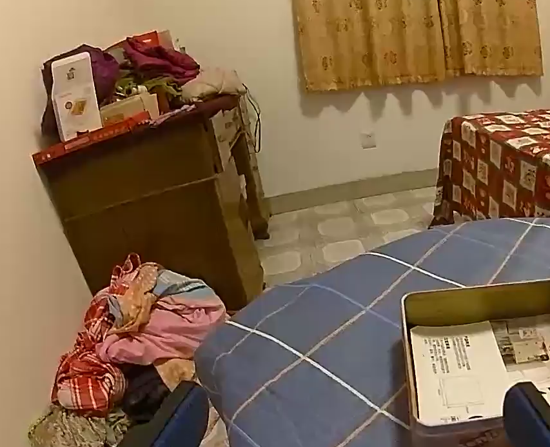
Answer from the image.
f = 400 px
Input: Report the depth value at pixel 321,139. Round it.
Output: About 2.3 m.
Input: Find the real distance, not the image one, between pixel 230,409 and pixel 513,335. Round it.
Output: About 0.3 m.
Input: How far is pixel 230,409 from where the picture was taken? Round it.
Output: About 0.3 m.
